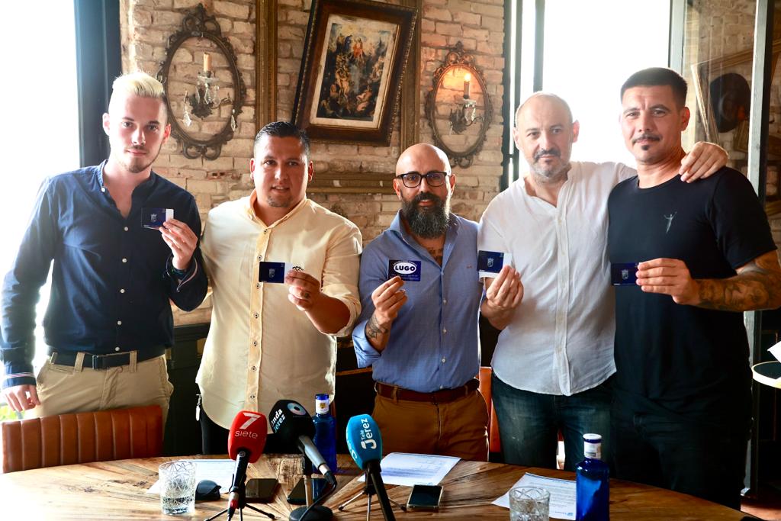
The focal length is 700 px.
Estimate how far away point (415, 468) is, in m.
2.314
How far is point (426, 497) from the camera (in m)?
2.057
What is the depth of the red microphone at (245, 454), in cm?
171.8
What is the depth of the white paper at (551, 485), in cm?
208.2
